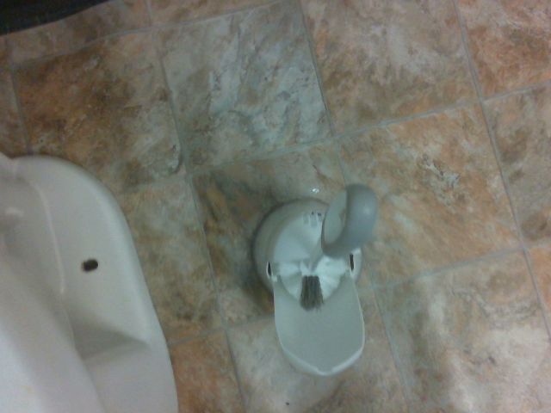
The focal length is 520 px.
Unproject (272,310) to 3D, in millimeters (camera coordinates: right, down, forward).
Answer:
(-5, 138, 663)

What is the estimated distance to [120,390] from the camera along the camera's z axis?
1.762 ft

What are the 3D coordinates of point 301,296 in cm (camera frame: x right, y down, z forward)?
(2.7, 10.2, 55.6)

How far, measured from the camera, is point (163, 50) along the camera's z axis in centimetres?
68.5

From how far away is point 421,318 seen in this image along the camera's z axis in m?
0.656

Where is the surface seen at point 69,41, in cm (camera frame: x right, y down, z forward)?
(-26.9, -20.7, 68.3)

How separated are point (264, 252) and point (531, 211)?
342 millimetres

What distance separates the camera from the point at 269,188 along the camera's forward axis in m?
0.674

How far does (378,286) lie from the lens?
0.661m

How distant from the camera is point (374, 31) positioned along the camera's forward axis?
682 millimetres

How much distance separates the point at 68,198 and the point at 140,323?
0.179 meters

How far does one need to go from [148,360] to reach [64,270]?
0.154 m

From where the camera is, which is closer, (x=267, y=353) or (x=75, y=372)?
(x=75, y=372)

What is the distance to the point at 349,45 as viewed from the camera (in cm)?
68.1

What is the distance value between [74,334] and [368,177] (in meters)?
0.406

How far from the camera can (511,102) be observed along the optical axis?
2.222 ft

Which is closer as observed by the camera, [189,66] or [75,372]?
[75,372]

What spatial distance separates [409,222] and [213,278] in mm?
259

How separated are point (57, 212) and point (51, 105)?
14.3cm

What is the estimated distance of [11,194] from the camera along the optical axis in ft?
2.007
